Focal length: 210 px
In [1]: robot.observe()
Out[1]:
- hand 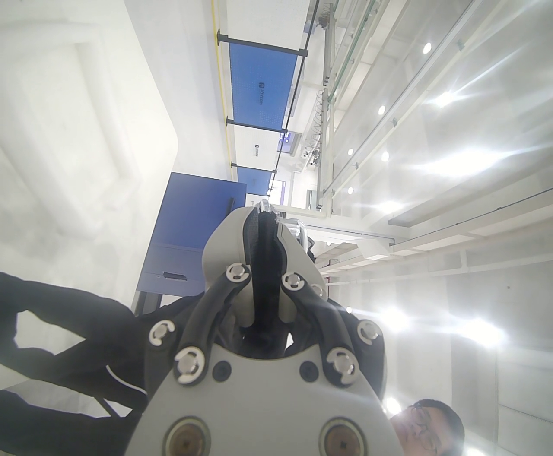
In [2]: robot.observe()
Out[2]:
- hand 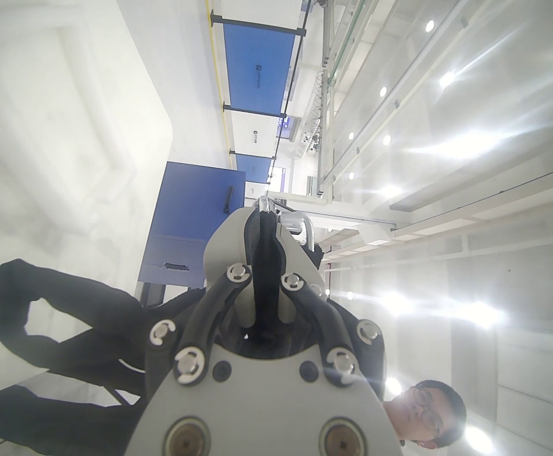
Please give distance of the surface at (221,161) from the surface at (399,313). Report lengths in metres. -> 5.51
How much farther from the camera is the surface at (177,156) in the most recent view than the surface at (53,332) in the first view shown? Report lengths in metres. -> 1.86
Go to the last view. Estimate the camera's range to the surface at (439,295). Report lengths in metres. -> 4.25
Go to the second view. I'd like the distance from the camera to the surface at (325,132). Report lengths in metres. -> 6.20
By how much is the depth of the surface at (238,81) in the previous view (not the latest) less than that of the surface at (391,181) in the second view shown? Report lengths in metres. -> 1.99
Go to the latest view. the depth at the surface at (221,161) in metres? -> 4.08
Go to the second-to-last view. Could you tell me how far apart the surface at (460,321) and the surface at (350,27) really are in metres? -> 6.91
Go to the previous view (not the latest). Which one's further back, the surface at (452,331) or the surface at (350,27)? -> surface at (350,27)
